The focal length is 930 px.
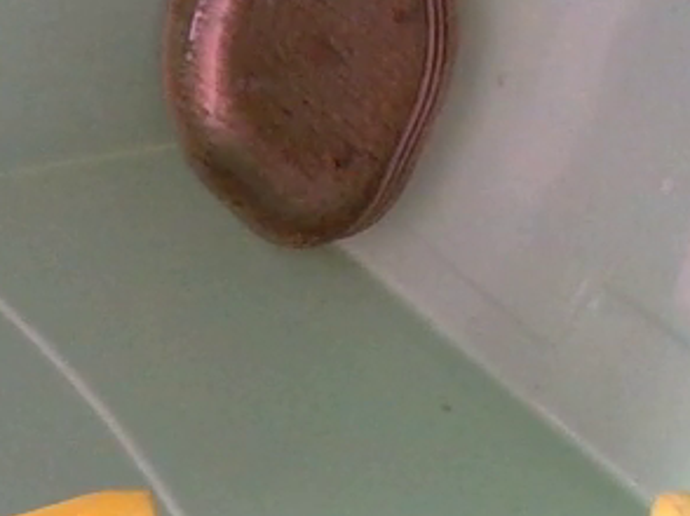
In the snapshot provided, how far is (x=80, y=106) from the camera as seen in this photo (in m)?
0.398

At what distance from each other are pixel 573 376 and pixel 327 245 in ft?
0.393

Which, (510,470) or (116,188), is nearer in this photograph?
(510,470)

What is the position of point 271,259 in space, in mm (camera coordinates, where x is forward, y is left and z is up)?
(376, 29, 0)

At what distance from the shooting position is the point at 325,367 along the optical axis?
1.087ft

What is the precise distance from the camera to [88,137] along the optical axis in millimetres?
399

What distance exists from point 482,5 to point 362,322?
12.8 cm

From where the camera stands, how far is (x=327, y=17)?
36.5cm

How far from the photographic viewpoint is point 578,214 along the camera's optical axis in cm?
31.9

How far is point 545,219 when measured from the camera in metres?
0.328

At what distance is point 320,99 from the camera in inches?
14.79

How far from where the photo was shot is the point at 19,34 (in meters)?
0.368

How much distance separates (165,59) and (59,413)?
18.8 centimetres

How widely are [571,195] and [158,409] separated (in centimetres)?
15.6

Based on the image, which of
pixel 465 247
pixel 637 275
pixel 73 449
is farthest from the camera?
pixel 465 247

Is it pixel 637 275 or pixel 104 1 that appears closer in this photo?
pixel 637 275

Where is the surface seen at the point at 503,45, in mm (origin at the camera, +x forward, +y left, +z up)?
(328, -57, 77)

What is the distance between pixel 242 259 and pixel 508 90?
0.123m

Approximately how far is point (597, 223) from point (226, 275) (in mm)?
141

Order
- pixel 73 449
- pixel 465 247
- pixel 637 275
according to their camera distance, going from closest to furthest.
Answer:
pixel 73 449, pixel 637 275, pixel 465 247

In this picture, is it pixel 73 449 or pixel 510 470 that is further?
pixel 510 470

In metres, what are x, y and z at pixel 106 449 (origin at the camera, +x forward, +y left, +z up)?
(0.274, 0.069, -0.055)

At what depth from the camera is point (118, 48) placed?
399mm
